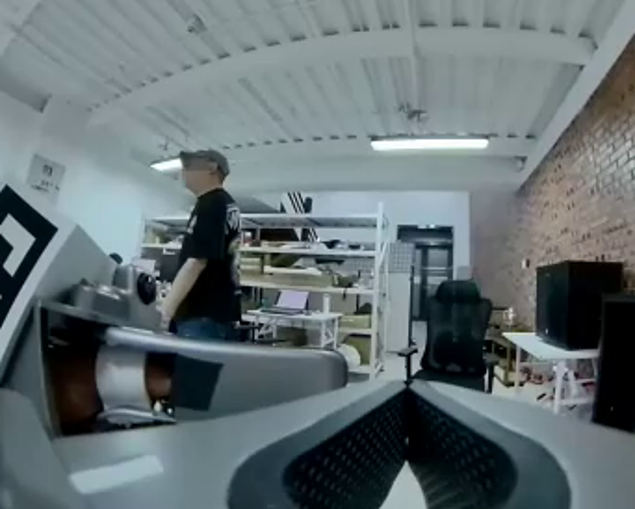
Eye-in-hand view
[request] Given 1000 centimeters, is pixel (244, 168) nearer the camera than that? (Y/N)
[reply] Y.
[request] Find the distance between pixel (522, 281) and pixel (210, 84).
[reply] 384.0 centimeters.
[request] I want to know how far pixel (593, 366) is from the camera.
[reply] 91.1 centimeters.
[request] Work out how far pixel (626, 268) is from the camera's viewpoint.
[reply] 88.7 centimeters.
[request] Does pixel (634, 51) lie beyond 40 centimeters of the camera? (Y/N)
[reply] Y.
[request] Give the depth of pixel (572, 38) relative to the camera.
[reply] 108.5 centimeters.
